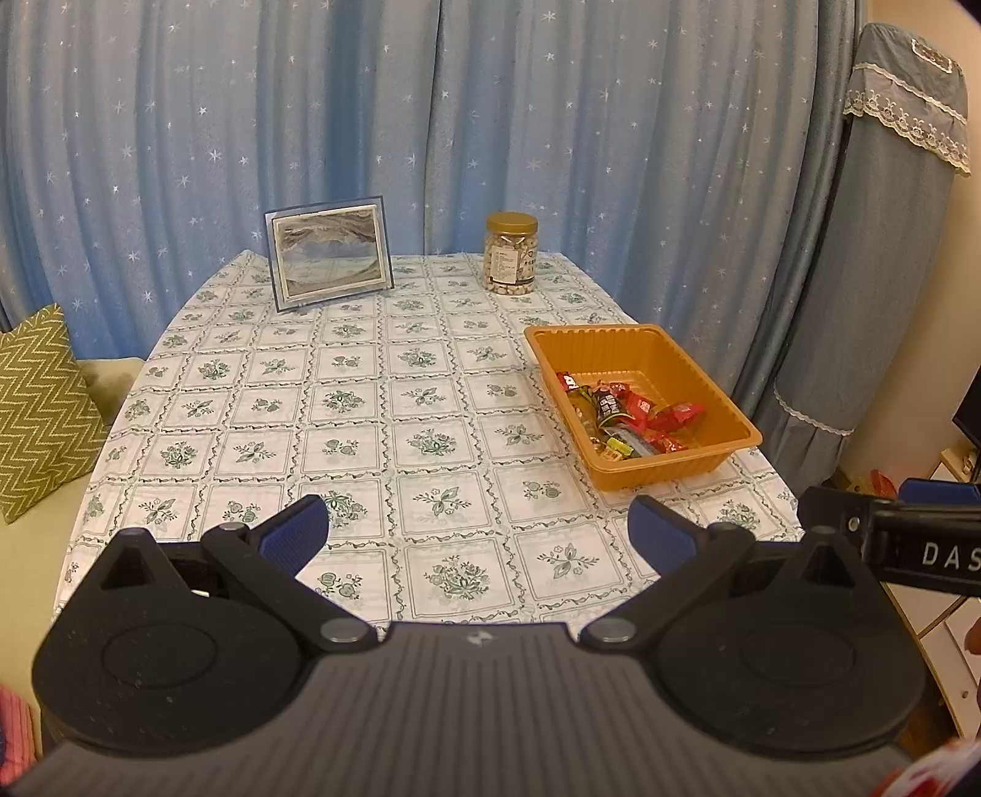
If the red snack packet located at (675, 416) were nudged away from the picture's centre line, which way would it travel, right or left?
right
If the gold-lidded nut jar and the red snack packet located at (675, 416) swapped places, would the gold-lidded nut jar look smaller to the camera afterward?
no
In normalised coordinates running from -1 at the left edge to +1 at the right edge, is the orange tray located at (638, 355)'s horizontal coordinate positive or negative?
positive
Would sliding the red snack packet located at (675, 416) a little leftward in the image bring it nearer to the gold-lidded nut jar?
yes
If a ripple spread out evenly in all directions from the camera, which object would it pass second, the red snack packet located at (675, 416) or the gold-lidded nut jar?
the gold-lidded nut jar
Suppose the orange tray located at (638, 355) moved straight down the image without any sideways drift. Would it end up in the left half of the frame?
no
